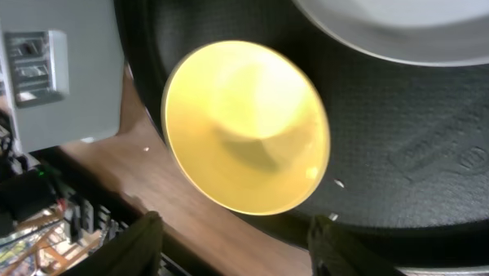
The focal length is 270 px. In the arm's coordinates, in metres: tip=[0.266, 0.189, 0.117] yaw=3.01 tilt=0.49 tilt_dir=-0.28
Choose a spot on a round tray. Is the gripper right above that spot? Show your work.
Round tray: pixel (407, 189)
Spot straight below the gripper: (310, 127)
Error right in the picture ≈ 0.069 m
Error up in the picture ≈ -0.035 m
Picture right, in the arm's axes = (cos(yaw), sin(yaw)) = (cos(3.01), sin(3.01)) = (-0.991, 0.131)
Picture up, in the arm's axes = (-sin(yaw), cos(yaw)) = (-0.131, -0.991)
Move = error right * picture right + error up * picture up = 0.069 * (-0.991, 0.131) + (-0.035) * (-0.131, -0.991) = (-0.064, 0.044) m
New position = tip + move = (0.266, 0.189) + (-0.064, 0.044) = (0.202, 0.233) m
Length of the move = sqrt((-0.064)^2 + 0.044^2) = 0.078 m
Lined up (within 0.02 m)? 0.078 >= 0.02, so no
